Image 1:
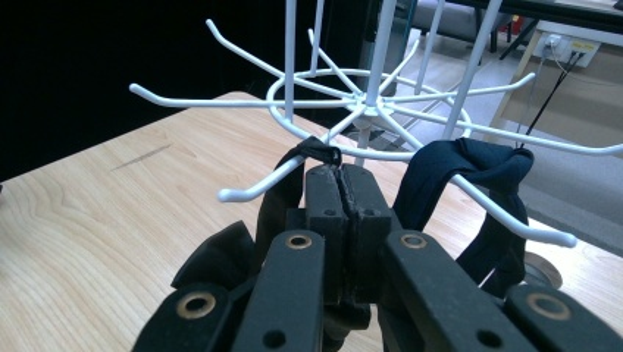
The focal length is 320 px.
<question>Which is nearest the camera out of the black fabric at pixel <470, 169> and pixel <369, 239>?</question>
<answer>pixel <369, 239></answer>
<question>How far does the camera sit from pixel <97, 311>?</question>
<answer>around 27.3 centimeters</answer>
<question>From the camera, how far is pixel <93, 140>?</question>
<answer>around 91.7 centimeters</answer>
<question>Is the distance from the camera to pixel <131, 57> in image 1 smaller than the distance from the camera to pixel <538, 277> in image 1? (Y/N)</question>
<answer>N</answer>
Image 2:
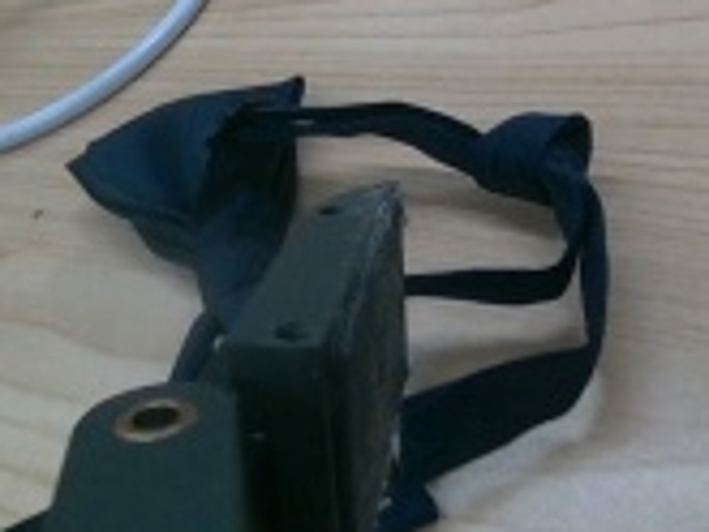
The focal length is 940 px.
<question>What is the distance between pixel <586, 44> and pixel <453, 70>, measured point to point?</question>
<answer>around 3.2 centimeters</answer>
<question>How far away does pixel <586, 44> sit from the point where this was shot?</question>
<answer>around 20.6 centimeters</answer>
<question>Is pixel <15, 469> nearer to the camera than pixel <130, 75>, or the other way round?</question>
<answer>pixel <15, 469></answer>
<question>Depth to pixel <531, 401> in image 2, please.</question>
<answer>around 15.9 centimeters</answer>
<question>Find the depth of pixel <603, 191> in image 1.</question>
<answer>around 149.6 centimeters</answer>
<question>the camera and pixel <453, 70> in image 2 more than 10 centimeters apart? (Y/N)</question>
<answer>Y</answer>
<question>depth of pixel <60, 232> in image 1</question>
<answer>around 33.6 centimeters</answer>
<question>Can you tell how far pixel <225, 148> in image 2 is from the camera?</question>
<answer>around 19.3 centimeters</answer>
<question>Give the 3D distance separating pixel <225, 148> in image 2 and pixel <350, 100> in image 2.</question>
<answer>around 4.1 centimeters</answer>
